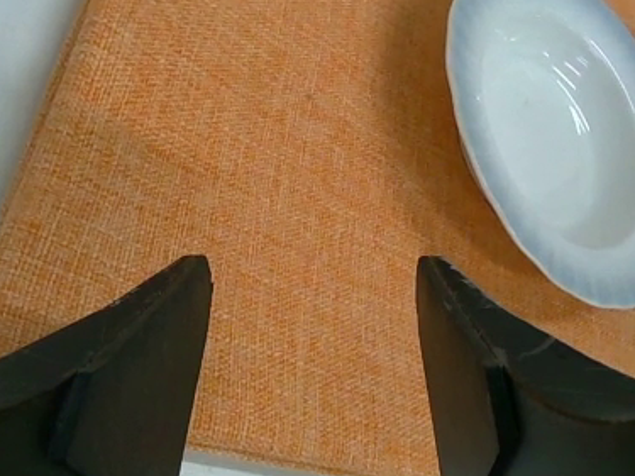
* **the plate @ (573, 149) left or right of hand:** Right
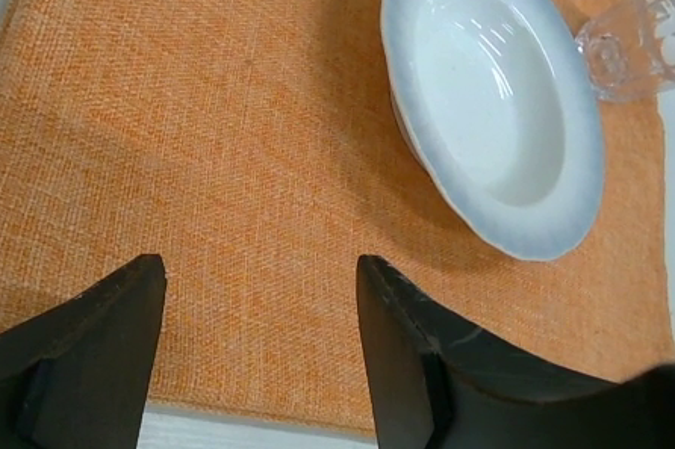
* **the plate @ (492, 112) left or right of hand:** Right
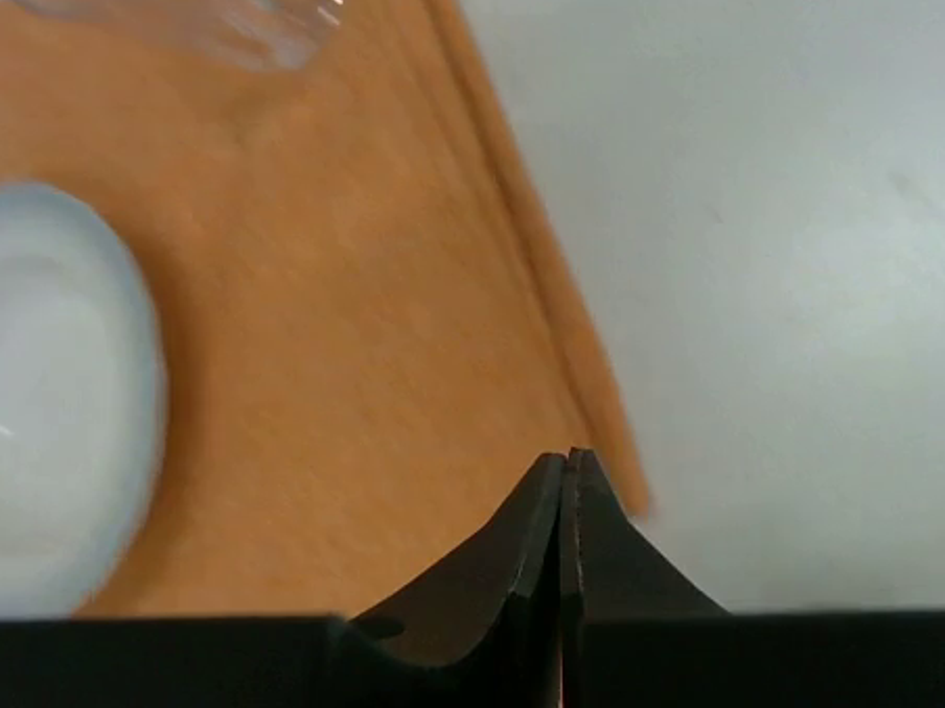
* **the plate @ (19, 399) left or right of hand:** Left
